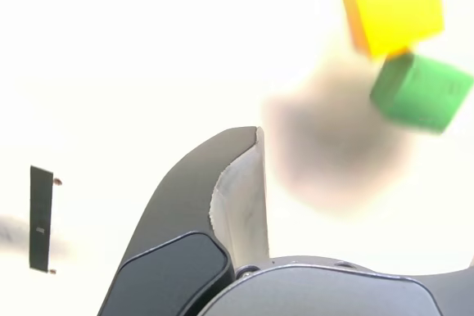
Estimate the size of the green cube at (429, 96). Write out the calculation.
True size ≈ 5.1 cm
Edge pixels: (380, 74), (457, 109)
Size in pixels = √((457 - 380)² + (109 - 74)²) = 85 px
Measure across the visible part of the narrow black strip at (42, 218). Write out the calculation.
True size ≈ 2.1 cm
Edge pixels: (29, 218), (50, 219)
Size in pixels = √((50 - 29)² + (219 - 218)²) = 21 px
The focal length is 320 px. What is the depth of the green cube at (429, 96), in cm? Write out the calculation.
Depth = focal length · true size / size in pixels = 320 · 5.1 / 85 = 19.2 cm
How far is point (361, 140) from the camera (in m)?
0.251
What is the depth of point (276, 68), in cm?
22.4
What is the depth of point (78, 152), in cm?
27.0
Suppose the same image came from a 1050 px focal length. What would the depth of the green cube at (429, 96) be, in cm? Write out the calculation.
Depth = focal length · true size / size in pixels = 1050 · 5.1 / 85 = 63.0 cm
